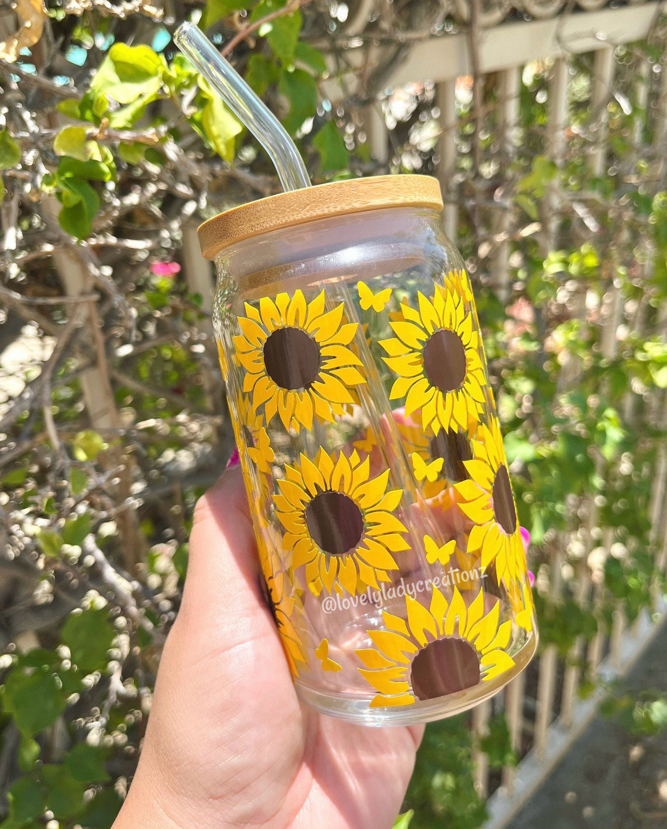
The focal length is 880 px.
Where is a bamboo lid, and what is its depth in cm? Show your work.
Location: (316, 206)
Edge pixels: (197, 231), (437, 181)
Apparent size = sqrt((437 - 197)^2 + (231 - 181)^2) = 245 px
Actual size: about 6.5 cm
Distance = focal length * actual size / apparent size = 880 * 6.5 / 245 = 23.3 cm
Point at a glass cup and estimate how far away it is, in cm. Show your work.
Location: (369, 449)
Edge pixels: (314, 188), (427, 719)
Apparent size = sqrt((427 - 314)^2 + (719 - 188)^2) = 543 px
Actual size: about 15.4 cm
Distance = focal length * actual size / apparent size = 880 * 15.4 / 543 = 25.0 cm
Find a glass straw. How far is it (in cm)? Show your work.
Location: (243, 104)
Edge pixels: (180, 25), (308, 185)
Apparent size = sqrt((308 - 180)^2 + (185 - 25)^2) = 205 px
Actual size: about 5.6 cm
Distance = focal length * actual size / apparent size = 880 * 5.6 / 205 = 24.0 cm
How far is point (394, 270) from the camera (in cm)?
24.8
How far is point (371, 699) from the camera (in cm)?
25.6
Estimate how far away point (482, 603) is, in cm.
25.3
